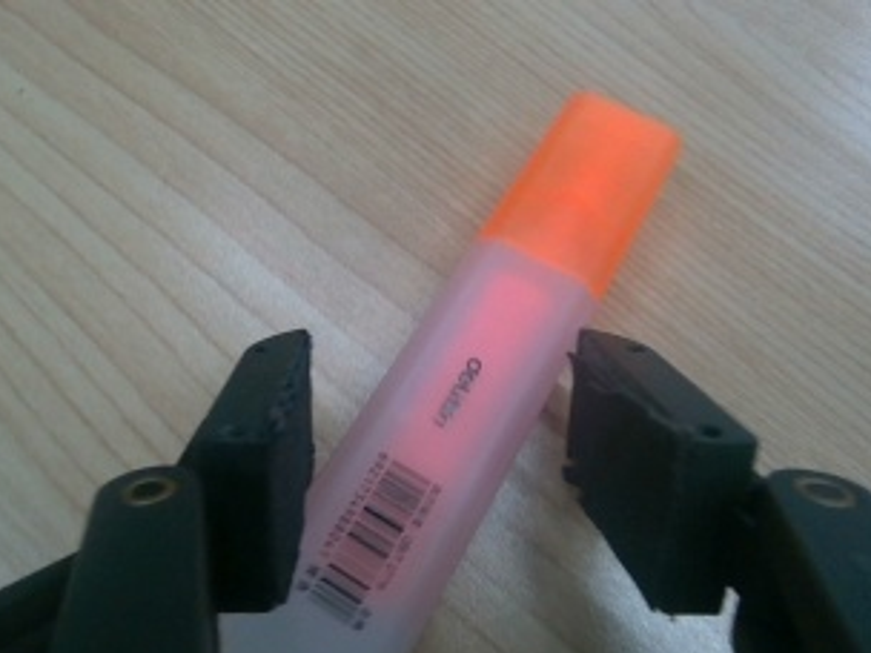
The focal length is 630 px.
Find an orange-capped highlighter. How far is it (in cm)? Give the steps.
Position in the image: (499, 356)
Endpoints: (390, 373), (519, 442)
Apparent span = √((519 − 390)² + (442 − 373)²) = 146 px
Physical span ≈ 2.3 cm
Distance from the camera = focal length × physical span ÷ apparent span = 630 × 2.3 ÷ 146 = 9.9 cm
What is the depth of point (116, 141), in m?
0.14
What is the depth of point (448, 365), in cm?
10.1
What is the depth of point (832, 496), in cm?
6.4
